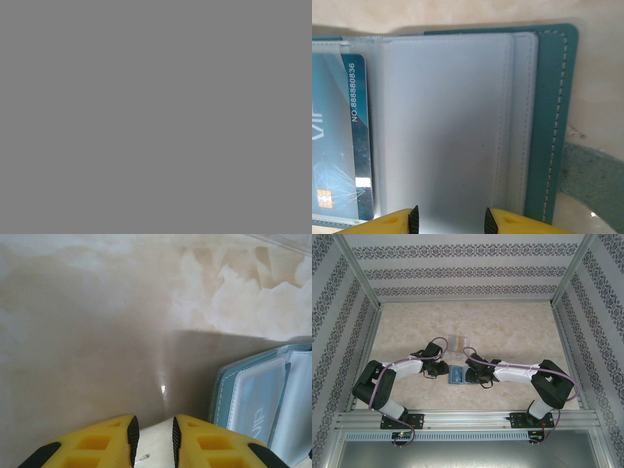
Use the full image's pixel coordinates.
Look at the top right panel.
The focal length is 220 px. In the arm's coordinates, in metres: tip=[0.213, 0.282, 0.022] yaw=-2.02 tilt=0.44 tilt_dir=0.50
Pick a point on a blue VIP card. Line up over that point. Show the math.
Blue VIP card: at (321, 139)
Going straight down, the gripper lands at: (456, 212)
Error right in the picture ≈ -0.068 m
Error up in the picture ≈ 0.031 m
Picture right, in the arm's axes = (cos(yaw), sin(yaw)) = (cos(-2.02), sin(-2.02)) = (-0.434, -0.901)
Picture up, in the arm's axes = (-sin(yaw), cos(yaw)) = (0.901, -0.434)
Move = error right × picture right + error up × picture up = -0.068 × (-0.434, -0.901) + 0.031 × (0.901, -0.434) = (0.057, 0.048) m
Target = tip + move = (0.213, 0.282) + (0.057, 0.048) = (0.270, 0.330) m
Length of the move = √(0.057² + 0.048²) = 0.075 m
Lined up before moving (within 0.02 m)? 0.075 ≥ 0.02, so no
